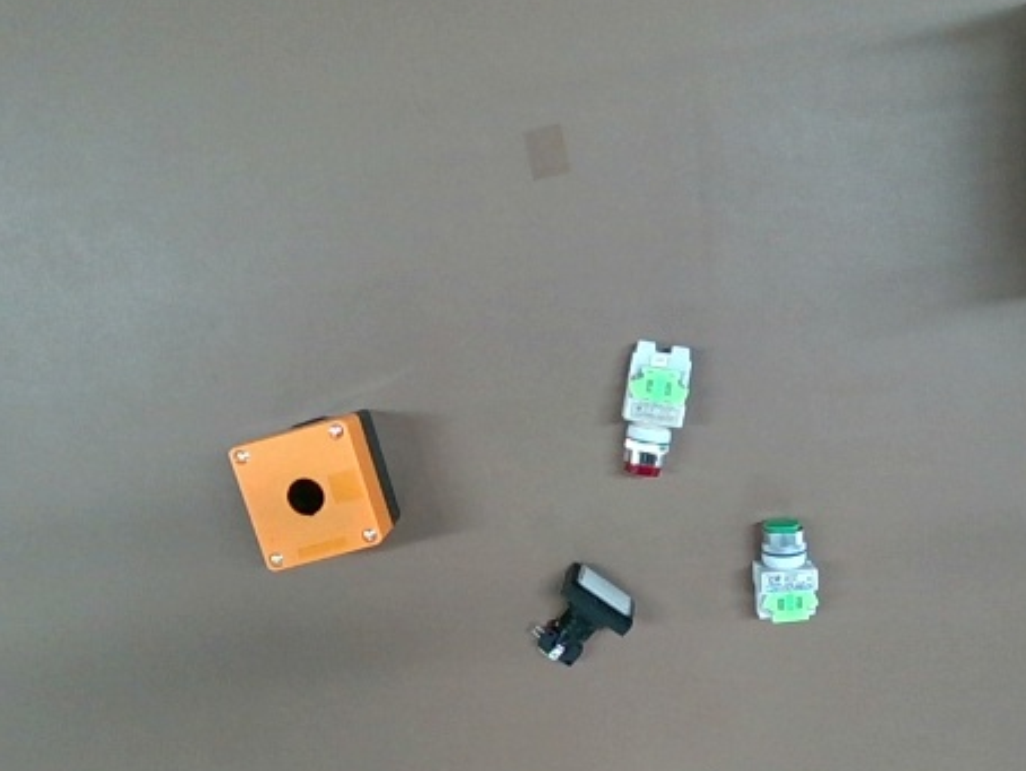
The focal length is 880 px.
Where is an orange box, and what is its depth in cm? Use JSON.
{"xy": [317, 491], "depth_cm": 51.5}
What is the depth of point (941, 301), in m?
0.556
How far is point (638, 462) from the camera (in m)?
0.548
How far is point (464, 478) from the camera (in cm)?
57.2
